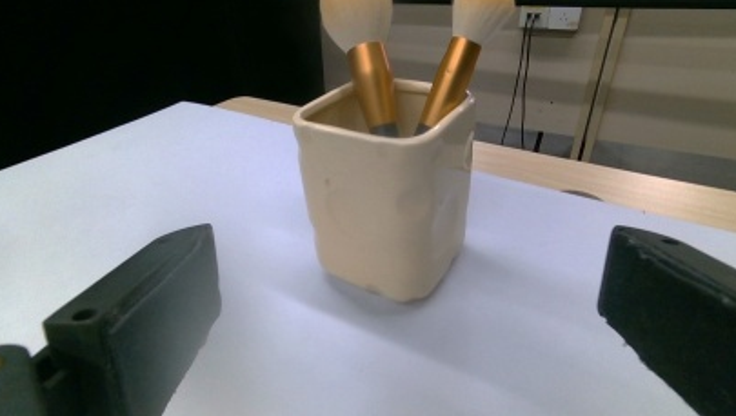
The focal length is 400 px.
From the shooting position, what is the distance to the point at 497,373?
0.195 m

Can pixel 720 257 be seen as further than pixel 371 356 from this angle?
Yes

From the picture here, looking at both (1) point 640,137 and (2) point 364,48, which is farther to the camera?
(1) point 640,137

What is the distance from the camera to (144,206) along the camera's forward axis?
0.350 meters

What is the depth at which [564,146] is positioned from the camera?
1629 mm

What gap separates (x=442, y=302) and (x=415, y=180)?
0.091 meters

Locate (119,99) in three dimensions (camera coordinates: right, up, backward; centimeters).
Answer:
(-71.3, 31.3, -113.4)

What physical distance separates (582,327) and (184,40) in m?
1.364

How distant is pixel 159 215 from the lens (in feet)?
1.105

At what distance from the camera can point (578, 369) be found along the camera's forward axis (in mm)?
193

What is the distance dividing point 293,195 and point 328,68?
57.47 inches

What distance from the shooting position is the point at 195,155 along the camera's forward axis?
1.406ft

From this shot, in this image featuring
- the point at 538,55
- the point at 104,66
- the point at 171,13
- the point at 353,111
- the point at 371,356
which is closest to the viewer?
the point at 371,356

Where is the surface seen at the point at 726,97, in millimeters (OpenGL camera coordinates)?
(997, 309, -1086)

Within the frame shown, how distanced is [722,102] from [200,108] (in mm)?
1352

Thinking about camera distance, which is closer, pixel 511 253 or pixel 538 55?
pixel 511 253

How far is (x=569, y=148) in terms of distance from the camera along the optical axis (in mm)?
1608

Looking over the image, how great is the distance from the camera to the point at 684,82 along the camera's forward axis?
3.666ft

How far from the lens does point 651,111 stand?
3.922 ft

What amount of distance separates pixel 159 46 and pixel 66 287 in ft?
3.724

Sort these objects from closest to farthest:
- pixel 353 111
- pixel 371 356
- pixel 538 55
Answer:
1. pixel 371 356
2. pixel 353 111
3. pixel 538 55

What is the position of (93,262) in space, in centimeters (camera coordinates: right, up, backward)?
(-20.2, -4.0, -29.0)

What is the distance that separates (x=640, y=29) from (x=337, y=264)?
1291mm
